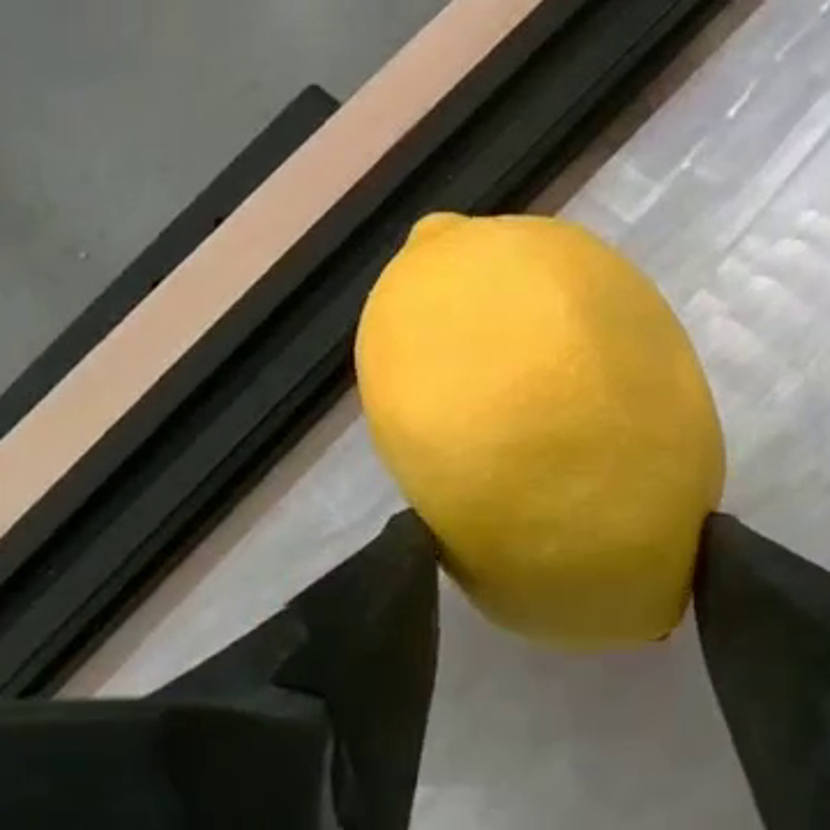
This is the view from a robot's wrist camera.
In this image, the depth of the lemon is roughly 9 cm.
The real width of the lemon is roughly 4 cm.
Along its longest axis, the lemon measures 7 cm.
